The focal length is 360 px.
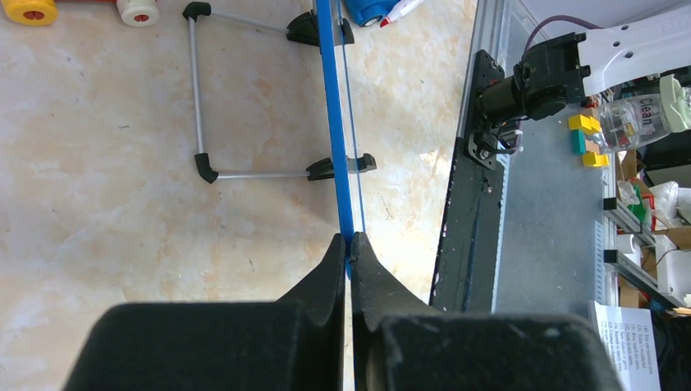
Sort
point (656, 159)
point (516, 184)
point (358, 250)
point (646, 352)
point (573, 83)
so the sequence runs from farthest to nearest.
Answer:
point (656, 159)
point (646, 352)
point (516, 184)
point (573, 83)
point (358, 250)

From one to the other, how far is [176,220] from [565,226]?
681mm

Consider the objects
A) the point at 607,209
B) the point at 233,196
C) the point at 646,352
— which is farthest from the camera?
the point at 607,209

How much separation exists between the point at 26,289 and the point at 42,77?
0.141 metres

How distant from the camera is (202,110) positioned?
0.303 metres

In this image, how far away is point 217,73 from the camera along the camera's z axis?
1.037 feet

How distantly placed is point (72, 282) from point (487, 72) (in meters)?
0.598

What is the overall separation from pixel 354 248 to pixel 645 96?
948 mm

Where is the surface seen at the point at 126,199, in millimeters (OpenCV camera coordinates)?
(-161, 3, 261)

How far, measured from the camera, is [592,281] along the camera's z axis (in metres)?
0.711

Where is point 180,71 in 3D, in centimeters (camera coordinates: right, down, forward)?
(-13.8, -10.4, 29.8)

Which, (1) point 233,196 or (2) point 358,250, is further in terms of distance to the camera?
(1) point 233,196

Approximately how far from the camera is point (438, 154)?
485 millimetres

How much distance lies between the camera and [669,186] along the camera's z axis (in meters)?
2.654

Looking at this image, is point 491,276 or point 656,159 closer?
point 491,276

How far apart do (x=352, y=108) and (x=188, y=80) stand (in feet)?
0.574

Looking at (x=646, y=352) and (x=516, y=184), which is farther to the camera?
(x=646, y=352)

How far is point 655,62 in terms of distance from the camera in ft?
1.273

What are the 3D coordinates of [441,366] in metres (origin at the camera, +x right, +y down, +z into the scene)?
(0.008, 0.015, 0.030)

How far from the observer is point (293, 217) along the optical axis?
0.339m

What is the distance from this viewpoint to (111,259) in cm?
24.9

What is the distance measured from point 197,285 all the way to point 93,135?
0.134m

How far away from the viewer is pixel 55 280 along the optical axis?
0.755 ft
